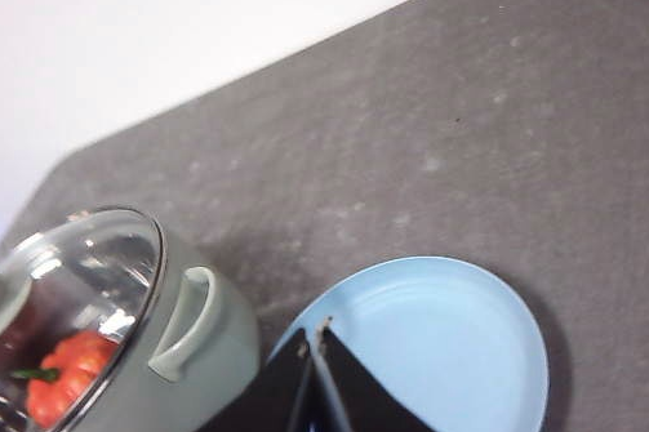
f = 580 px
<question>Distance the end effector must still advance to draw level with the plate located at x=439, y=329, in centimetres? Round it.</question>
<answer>23 cm</answer>
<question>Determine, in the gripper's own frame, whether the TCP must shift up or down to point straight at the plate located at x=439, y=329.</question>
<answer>down</answer>
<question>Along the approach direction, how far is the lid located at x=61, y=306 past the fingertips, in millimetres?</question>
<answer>328 mm</answer>
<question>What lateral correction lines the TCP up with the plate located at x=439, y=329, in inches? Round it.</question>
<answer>right: 3 in</answer>
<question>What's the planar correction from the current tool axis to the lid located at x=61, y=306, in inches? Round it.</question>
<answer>left: 8 in; down: 7 in</answer>
